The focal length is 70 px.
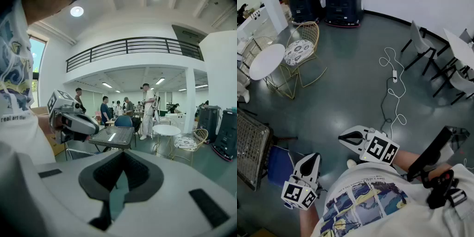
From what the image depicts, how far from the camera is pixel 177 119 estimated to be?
3.631 meters

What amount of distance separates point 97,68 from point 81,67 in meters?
0.869

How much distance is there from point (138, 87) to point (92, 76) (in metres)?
3.424

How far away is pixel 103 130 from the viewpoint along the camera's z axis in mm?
1328

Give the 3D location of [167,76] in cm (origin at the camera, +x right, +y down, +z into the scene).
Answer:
(269.5, -239.1, 299.8)

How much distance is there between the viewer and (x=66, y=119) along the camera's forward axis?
155 millimetres

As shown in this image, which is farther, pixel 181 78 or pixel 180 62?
pixel 181 78

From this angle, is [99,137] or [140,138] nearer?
[99,137]

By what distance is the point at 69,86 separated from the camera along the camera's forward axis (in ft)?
11.068

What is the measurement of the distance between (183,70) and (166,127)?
3.193 meters

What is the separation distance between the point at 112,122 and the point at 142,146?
4.508 feet

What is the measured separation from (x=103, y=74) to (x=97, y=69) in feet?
2.331

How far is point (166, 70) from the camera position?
2.470 meters

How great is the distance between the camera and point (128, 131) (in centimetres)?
115.5

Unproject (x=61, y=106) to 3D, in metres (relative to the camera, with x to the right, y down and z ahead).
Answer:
(-0.151, -0.030, 0.159)

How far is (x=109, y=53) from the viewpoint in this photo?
2144 mm

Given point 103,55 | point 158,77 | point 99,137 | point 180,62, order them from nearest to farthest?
point 99,137
point 180,62
point 103,55
point 158,77

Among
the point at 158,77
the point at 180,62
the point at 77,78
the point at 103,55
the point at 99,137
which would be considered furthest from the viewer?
the point at 158,77

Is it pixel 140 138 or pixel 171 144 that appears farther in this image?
pixel 140 138

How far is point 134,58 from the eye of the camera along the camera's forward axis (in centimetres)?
184.5

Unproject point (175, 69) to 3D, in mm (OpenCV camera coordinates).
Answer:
(2493, -2207, 2107)

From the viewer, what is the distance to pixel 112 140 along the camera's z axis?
2.941ft

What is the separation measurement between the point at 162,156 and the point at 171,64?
274.2 centimetres
